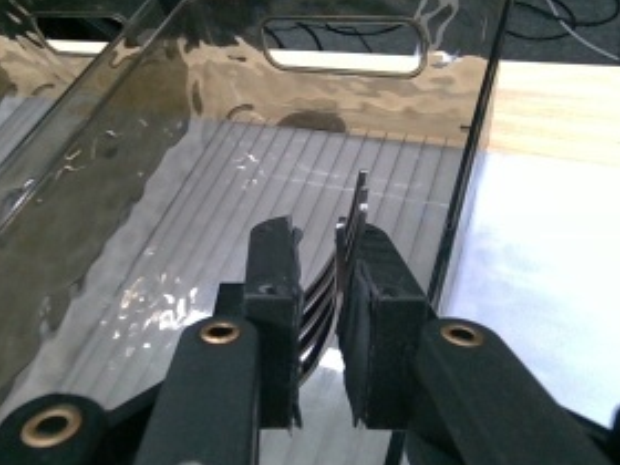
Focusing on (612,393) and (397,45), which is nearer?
(612,393)

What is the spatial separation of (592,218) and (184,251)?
18.3 centimetres

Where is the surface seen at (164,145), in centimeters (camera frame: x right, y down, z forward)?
(-7.6, -4.6, 24.4)

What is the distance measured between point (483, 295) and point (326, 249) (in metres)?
0.069

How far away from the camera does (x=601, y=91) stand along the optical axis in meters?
0.274

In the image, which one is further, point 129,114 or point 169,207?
point 169,207

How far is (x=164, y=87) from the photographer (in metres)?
0.235

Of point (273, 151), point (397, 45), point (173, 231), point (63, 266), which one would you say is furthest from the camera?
point (397, 45)

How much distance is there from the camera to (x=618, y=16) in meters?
1.250

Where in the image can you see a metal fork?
(346, 238)

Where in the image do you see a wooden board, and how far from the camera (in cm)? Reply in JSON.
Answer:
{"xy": [605, 111], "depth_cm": 26.5}

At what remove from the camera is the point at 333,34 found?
1334 mm

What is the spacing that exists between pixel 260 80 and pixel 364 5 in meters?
0.077

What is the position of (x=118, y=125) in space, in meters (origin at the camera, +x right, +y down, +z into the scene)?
(-0.087, -0.049, 0.209)

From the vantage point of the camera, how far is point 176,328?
8.41 inches

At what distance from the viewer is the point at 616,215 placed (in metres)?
0.212

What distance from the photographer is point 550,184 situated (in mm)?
226

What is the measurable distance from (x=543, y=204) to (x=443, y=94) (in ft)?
0.226

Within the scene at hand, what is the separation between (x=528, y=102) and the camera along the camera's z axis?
0.902 feet
